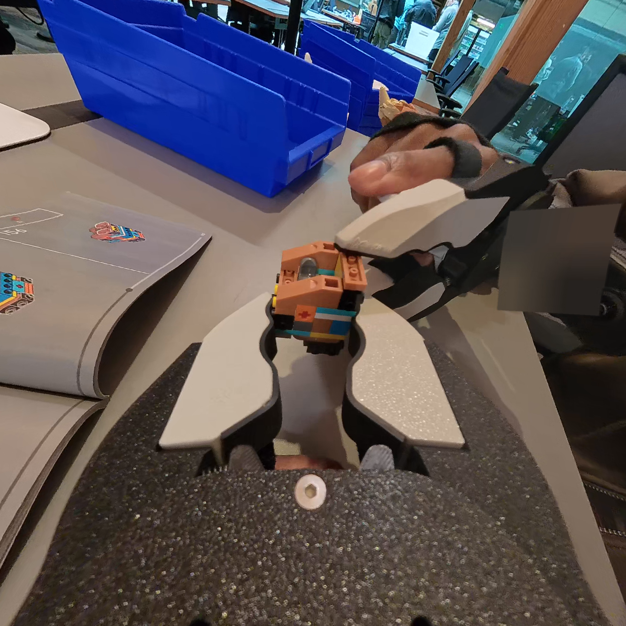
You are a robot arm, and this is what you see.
Q1. Which sits in front relative to the camera, the spot at pixel column 564, row 84 or the spot at pixel column 137, row 312?
A1. The spot at pixel column 137, row 312

Q2. Which sits in front relative to the camera, the spot at pixel column 96, row 263 or the spot at pixel column 146, row 212?
A2. The spot at pixel column 96, row 263

Q3. Which sits in front relative to the camera, the spot at pixel column 341, row 519 or the spot at pixel column 30, row 287?
A3. The spot at pixel column 341, row 519

Q4. Can you tell how far the spot at pixel column 195, row 127 is from the camera?
A4. 29cm

Q5. How far from the spot at pixel column 96, row 263 is the spot at pixel column 341, row 519?
A5. 19cm

